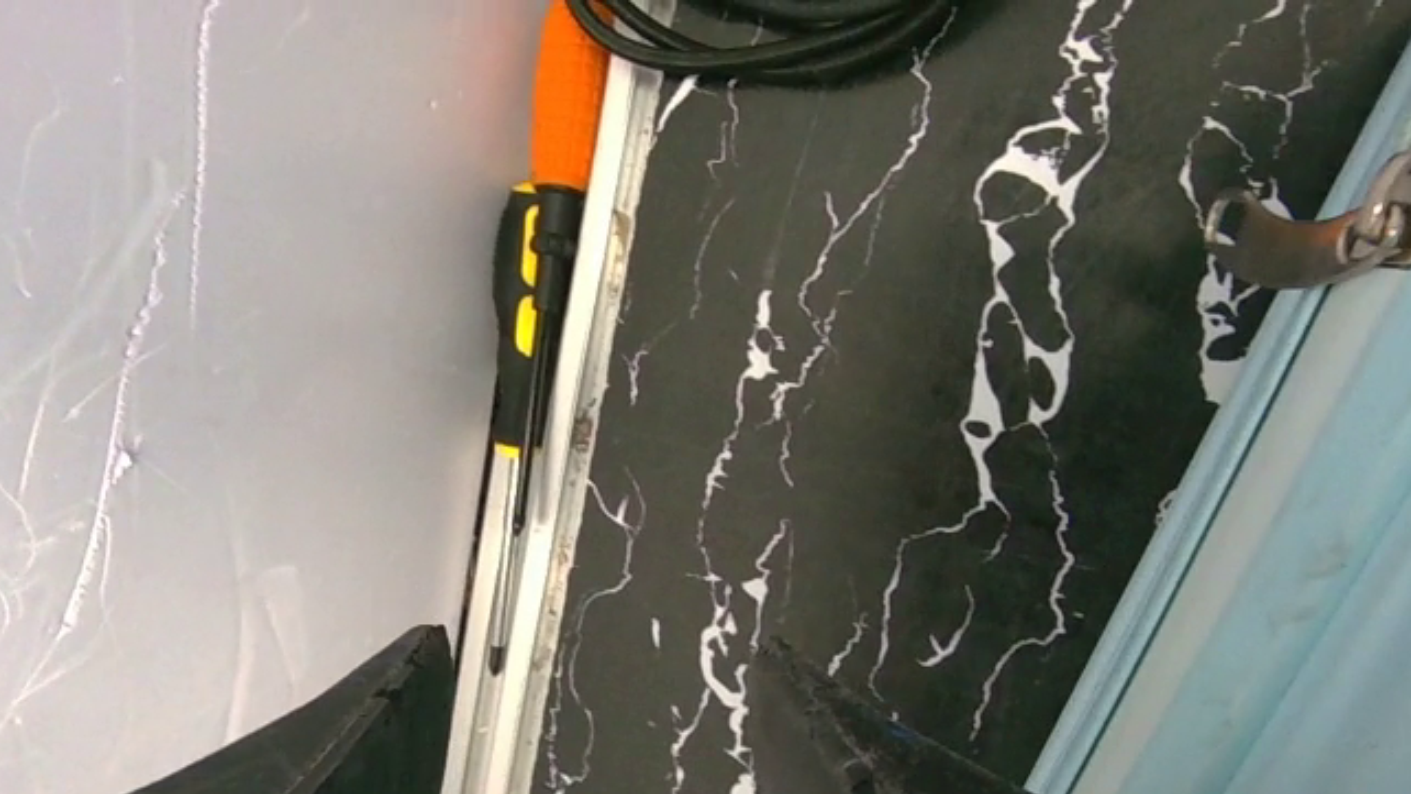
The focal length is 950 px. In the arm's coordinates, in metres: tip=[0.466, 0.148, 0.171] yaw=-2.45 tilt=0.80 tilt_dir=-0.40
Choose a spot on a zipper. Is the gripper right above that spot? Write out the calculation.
Zipper: pixel (1284, 254)
Where the gripper would land: (824, 509)
Error right in the picture ≈ 0.109 m
Error up in the picture ≈ 0.069 m
Picture right, in the arm's axes = (cos(yaw), sin(yaw)) = (cos(-2.45), sin(-2.45)) = (-0.770, -0.638)
Picture up, in the arm's axes = (-sin(yaw), cos(yaw)) = (0.638, -0.770)
Move = error right · picture right + error up · picture up = 0.109 · (-0.770, -0.638) + 0.069 · (0.638, -0.770) = (-0.040, -0.123) m
Goal = tip + move = (0.466, 0.148) + (-0.040, -0.123) = (0.426, 0.025) m
Length of the move = √((-0.040)² + (-0.123)²) = 0.129 m
Lined up (within 0.02 m)? 0.129 ≥ 0.02, so no
